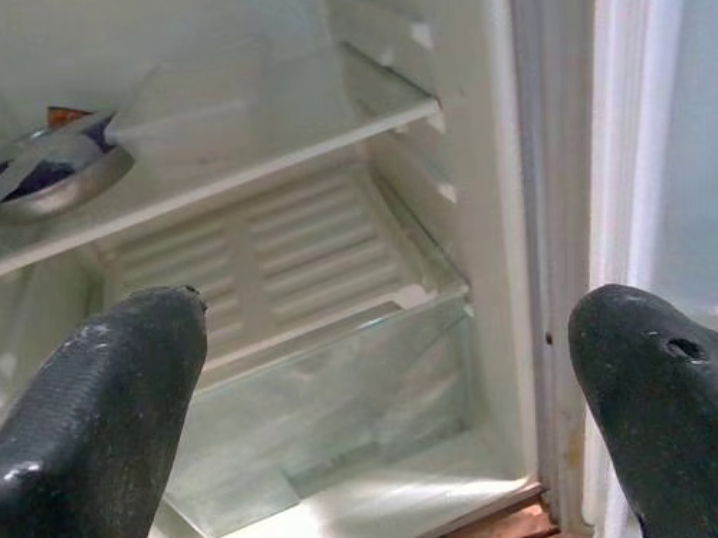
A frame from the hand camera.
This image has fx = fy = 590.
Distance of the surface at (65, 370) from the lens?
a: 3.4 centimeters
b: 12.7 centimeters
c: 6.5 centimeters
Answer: c
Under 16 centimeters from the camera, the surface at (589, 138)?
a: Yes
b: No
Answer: b
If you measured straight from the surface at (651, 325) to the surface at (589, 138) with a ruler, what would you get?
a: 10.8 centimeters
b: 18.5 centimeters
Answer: b
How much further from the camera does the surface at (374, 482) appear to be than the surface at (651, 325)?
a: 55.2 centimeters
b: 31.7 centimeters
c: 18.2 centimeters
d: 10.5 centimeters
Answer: a
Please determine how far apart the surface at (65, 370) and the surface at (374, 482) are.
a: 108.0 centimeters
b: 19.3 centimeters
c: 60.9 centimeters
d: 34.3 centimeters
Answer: c
